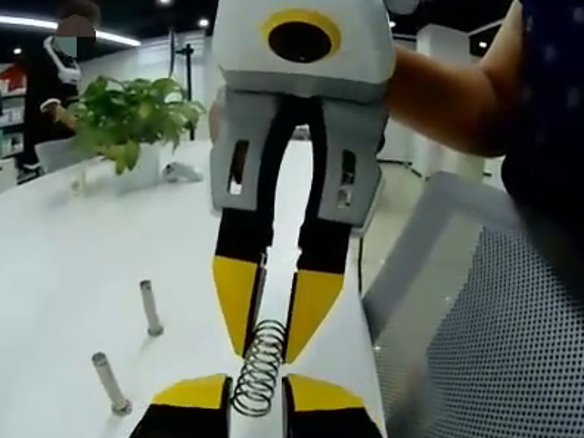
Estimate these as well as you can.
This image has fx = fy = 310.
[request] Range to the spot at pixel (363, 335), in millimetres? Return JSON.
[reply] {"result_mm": 291}
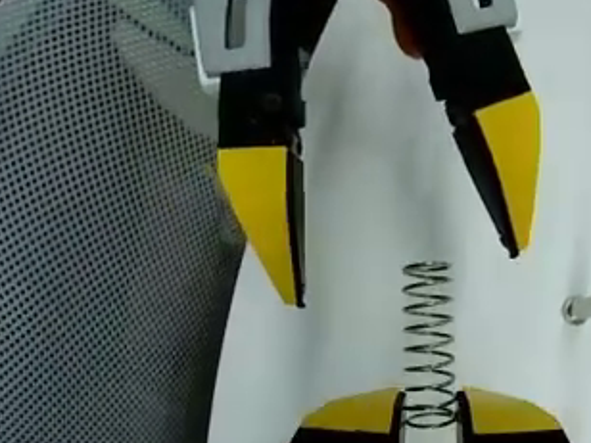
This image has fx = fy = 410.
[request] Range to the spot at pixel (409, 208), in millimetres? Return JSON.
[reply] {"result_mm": 222}
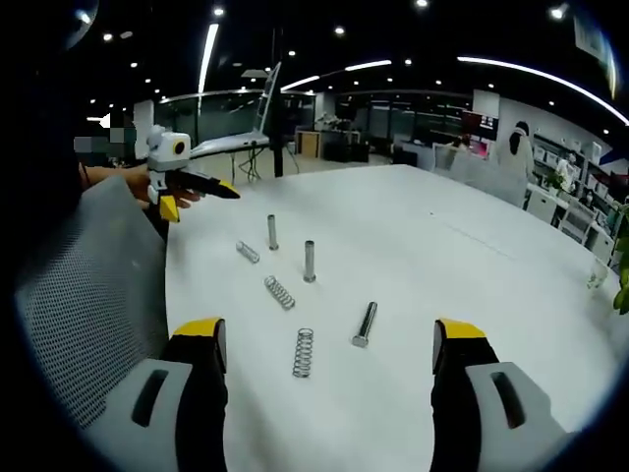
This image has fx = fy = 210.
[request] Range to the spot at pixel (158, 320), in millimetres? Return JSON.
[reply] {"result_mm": 210}
